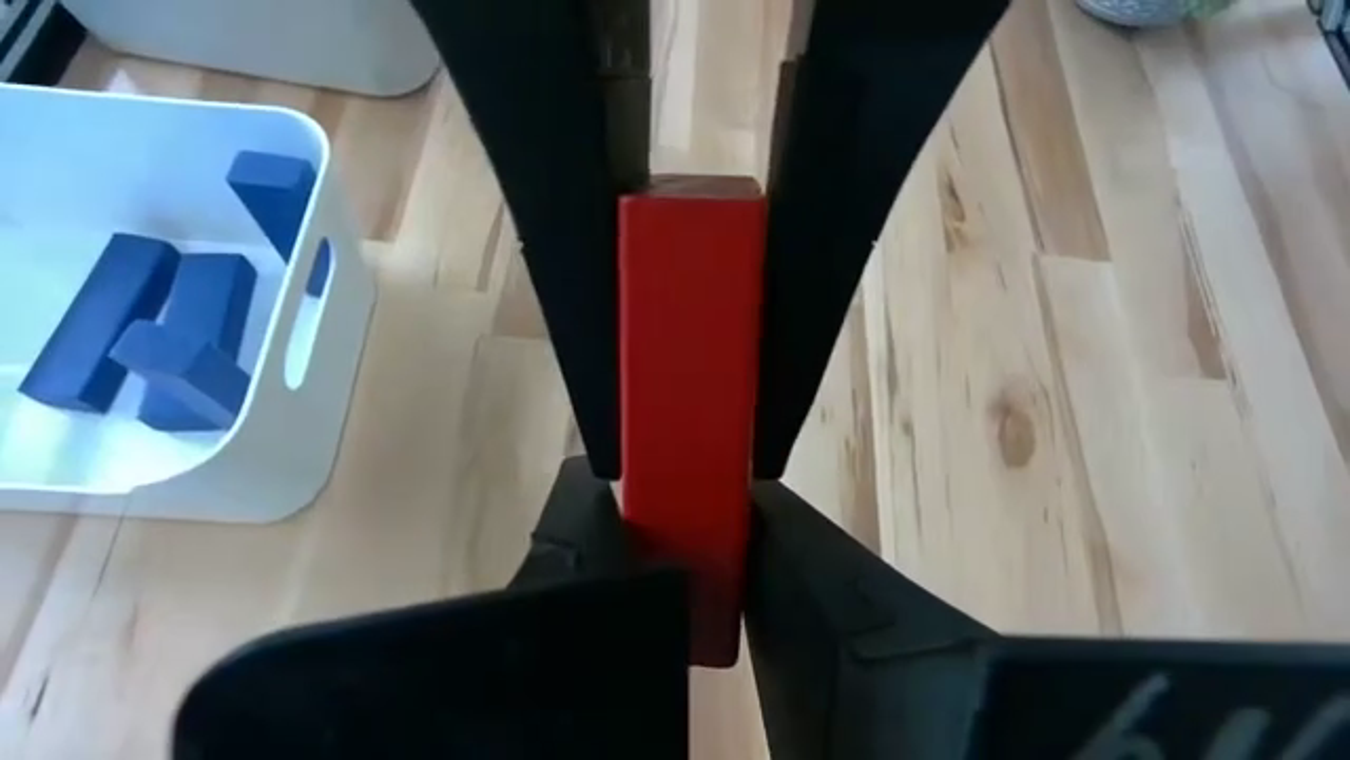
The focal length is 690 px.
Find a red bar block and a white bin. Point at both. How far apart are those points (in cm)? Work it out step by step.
Red bar block: at (690, 222), depth: about 6.7 cm
White bin: at (114, 159), depth: about 26.5 cm
Gap in the image plane: about 23.5 cm
Depth gap = 26.5 - 6.7 = 19.8 cm
Distance = sqrt(gap in the image plane^2 + depth gap^2) = sqrt(23.5^2 + 19.8^2) = 30.7 cm
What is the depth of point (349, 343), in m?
0.278
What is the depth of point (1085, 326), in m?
0.333
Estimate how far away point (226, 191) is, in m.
0.279
